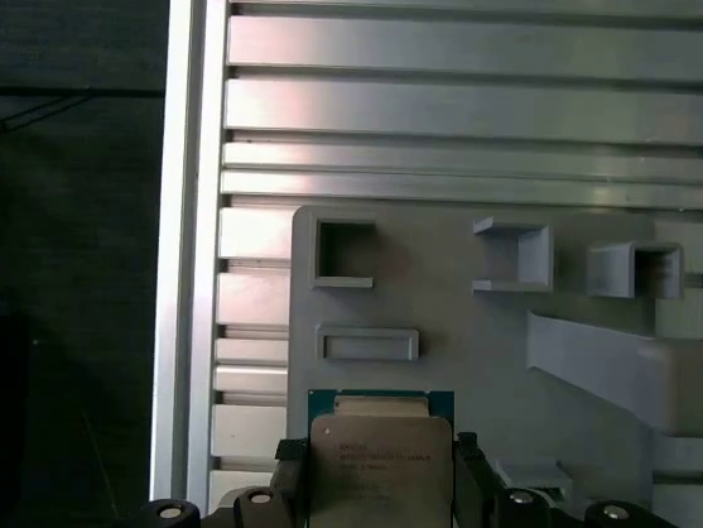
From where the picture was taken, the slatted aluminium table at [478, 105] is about 30.7 cm away.
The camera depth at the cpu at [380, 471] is 15.0 cm.
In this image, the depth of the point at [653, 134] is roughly 30.6 cm.
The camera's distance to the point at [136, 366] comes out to 114.5 cm.
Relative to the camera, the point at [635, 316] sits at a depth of 29.9 cm.
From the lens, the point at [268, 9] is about 31.2 cm away.
